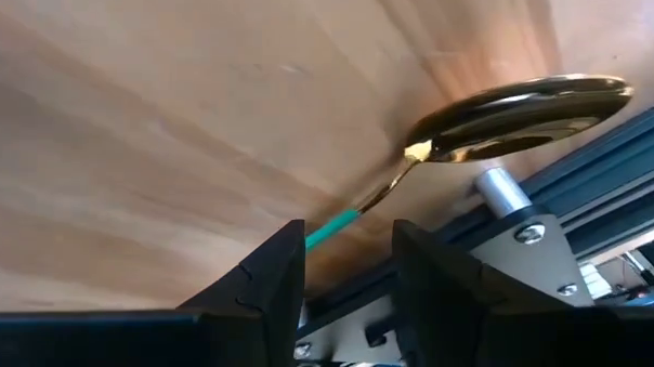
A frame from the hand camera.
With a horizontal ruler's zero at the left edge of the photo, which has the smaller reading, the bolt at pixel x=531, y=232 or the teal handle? the teal handle
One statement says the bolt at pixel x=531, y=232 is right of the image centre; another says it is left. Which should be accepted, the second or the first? the first
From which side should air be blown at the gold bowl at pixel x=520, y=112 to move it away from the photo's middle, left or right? left
